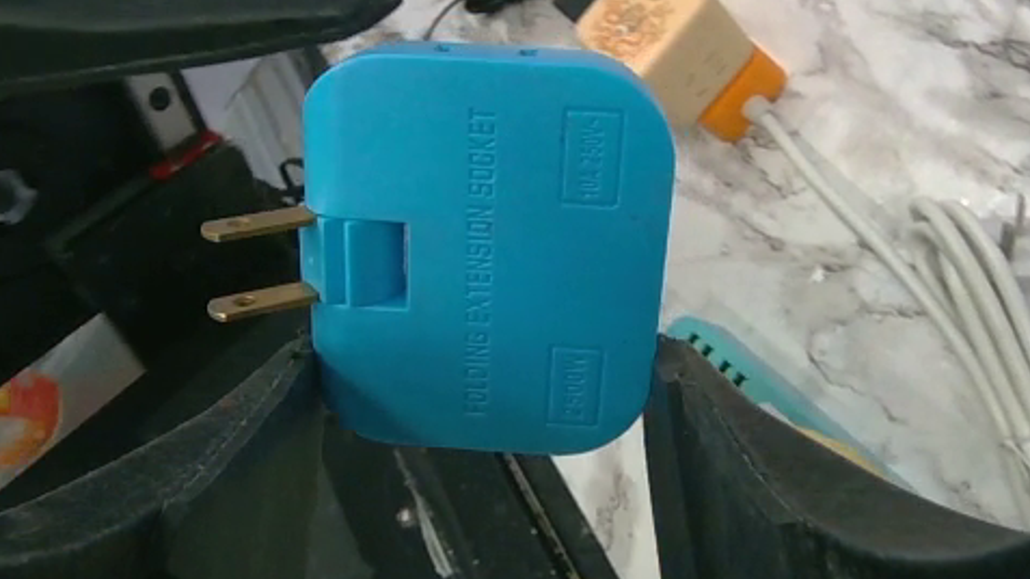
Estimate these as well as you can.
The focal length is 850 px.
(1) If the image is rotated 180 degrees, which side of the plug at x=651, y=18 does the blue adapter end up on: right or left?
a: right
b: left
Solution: a
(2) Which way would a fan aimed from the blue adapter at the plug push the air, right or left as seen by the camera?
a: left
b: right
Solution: b
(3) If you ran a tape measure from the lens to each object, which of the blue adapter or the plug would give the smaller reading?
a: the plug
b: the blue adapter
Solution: b
